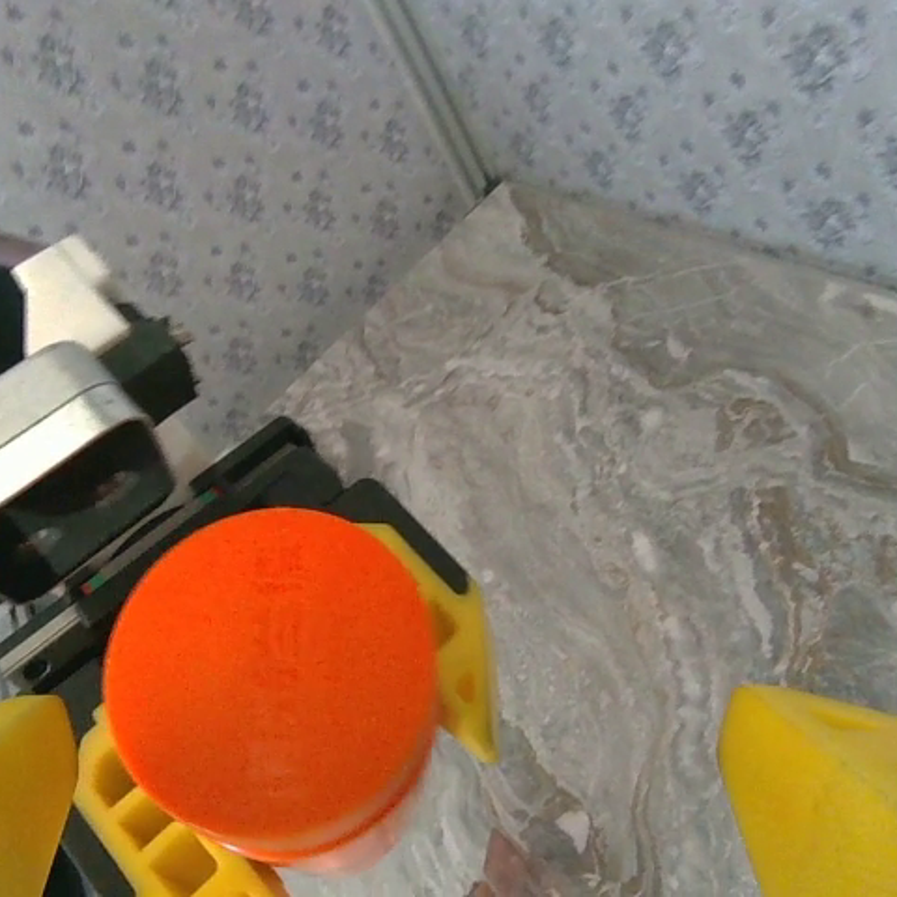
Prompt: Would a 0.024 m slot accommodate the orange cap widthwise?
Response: no

